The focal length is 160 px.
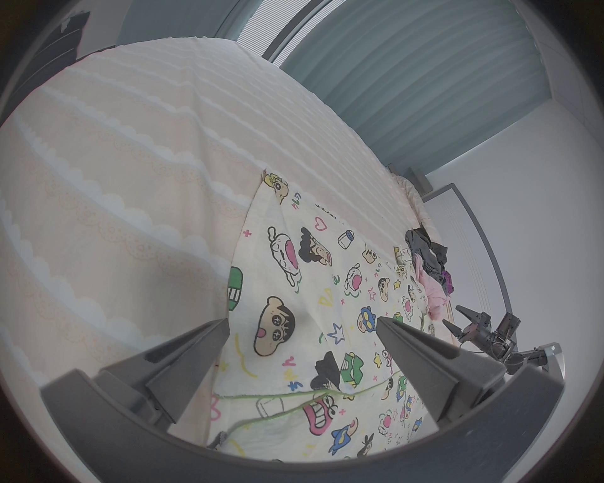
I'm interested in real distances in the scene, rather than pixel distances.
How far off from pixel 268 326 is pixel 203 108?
0.986 ft

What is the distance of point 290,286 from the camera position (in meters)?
0.16

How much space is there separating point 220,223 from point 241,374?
5.00 inches

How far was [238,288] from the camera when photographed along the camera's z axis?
127 mm

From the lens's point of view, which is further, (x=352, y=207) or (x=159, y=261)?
(x=352, y=207)

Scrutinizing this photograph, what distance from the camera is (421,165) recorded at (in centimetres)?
137.1

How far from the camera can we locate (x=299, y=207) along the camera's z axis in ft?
0.72

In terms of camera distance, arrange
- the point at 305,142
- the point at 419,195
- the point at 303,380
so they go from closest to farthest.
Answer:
the point at 303,380
the point at 305,142
the point at 419,195

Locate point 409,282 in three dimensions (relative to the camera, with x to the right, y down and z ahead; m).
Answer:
(0.292, 0.110, 0.385)

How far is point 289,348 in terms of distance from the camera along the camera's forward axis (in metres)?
0.13

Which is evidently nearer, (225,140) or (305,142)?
(225,140)

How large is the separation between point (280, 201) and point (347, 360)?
21.1 centimetres

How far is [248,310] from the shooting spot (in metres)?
0.12

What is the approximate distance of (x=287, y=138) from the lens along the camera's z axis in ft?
0.95

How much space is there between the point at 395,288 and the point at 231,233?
0.34m

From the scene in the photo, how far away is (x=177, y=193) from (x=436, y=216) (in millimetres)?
1708

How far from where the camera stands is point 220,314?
110mm

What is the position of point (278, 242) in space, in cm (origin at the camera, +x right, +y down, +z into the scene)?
(-2.5, 0.1, 17.3)

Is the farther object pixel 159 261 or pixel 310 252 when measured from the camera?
pixel 310 252

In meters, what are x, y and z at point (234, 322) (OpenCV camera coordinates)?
(-0.052, 0.063, 0.113)

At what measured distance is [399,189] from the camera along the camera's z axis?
1.02 metres

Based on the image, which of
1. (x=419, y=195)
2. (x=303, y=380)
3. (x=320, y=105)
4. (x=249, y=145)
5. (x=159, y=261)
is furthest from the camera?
(x=419, y=195)

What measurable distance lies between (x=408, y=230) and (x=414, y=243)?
77mm
